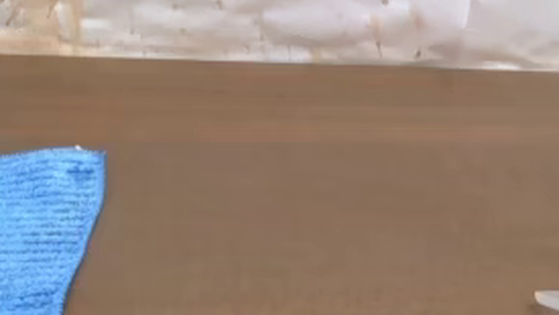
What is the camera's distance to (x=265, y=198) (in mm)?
436

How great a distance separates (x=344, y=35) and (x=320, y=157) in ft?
0.59

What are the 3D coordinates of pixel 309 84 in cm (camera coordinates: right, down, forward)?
(2.8, -6.6, 58.7)

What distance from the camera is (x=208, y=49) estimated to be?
0.61 metres

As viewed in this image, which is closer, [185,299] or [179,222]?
[185,299]

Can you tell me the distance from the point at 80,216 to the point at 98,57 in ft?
0.80

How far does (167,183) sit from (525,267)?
23.3 cm

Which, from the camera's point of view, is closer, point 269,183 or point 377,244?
point 377,244

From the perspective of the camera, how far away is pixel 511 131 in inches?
21.33

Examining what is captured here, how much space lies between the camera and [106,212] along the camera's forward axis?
0.41 metres

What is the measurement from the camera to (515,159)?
1.647 ft

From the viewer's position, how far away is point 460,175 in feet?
1.56

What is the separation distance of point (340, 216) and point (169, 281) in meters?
0.12

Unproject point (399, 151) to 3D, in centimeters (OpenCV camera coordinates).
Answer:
(9.2, -0.5, 49.9)

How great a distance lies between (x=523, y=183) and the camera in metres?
0.47

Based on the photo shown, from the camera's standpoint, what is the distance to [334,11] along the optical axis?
1.989ft

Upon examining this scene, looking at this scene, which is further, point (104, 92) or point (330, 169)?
point (104, 92)

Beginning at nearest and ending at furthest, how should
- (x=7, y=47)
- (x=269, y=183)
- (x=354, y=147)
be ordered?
1. (x=269, y=183)
2. (x=354, y=147)
3. (x=7, y=47)

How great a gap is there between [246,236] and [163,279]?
0.197 ft

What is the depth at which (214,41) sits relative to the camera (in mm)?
610

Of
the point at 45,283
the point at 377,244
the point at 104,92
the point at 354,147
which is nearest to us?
the point at 45,283

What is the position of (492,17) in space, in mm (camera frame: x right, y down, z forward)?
(207, -136, 625)

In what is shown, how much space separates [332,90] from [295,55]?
0.212 ft
